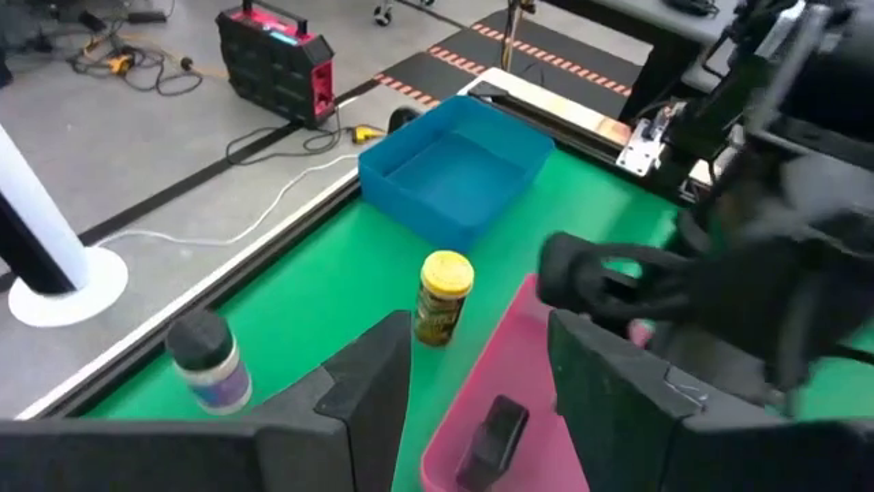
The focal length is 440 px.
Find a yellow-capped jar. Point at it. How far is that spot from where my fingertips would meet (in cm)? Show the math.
Where the fingertips would meet: at (482, 327), depth ≈ 11.0 cm
Yellow-capped jar: at (447, 268), depth ≈ 42.3 cm
Forward = object depth − fingertip depth = 42.3 − 11.0 = 31.3 cm
Right of the fingertips ≈ -0.4 cm
Down from the fingertips ≈ -0.2 cm
Straight-line distance = √(forward² + right² + down²) = √(31.3² + (-0.4)² + (-0.2)²) = 31.3 cm
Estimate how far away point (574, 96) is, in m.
2.68
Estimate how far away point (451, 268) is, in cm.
42.4
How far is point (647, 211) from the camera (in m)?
0.70
